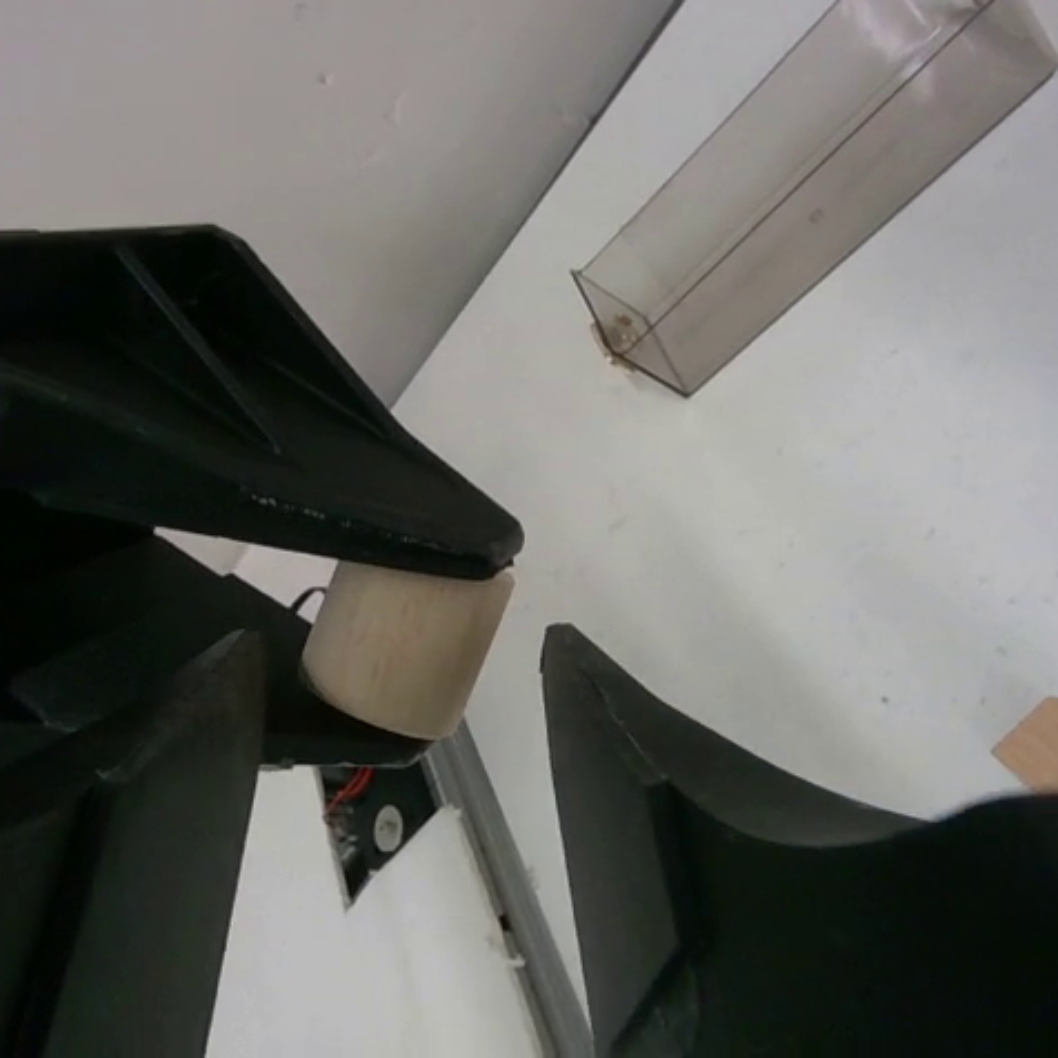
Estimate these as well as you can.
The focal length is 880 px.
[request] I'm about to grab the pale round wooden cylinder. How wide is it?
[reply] Somewhere near 3 centimetres.
